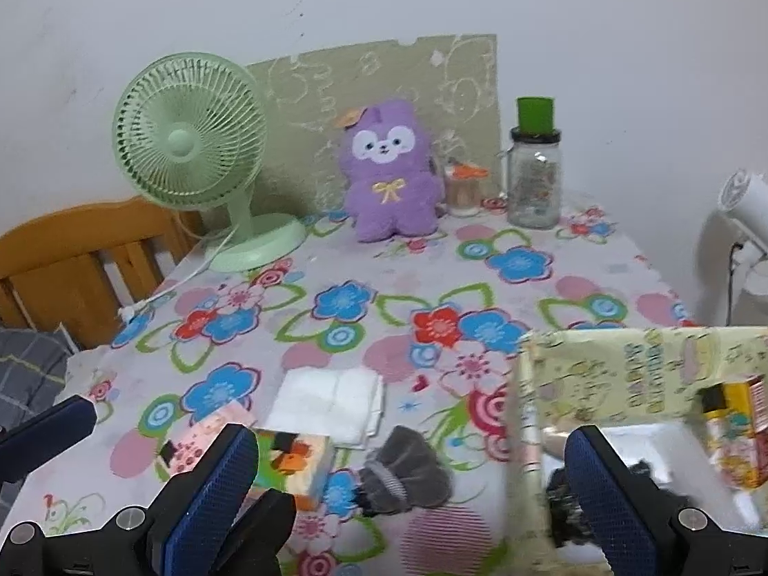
Which direction, right or left, would you tug the yellow carton seen at (739, 434) to get it nearer the middle of the image?
left
If pixel size alone were used to judge real size, would that method overestimate or underestimate the green-and-orange tissue pack relative to the purple plush?
overestimate
To make 'the green-and-orange tissue pack is ___ the camera than the purple plush' true, which would you put in the blank, farther from or closer to?
closer to
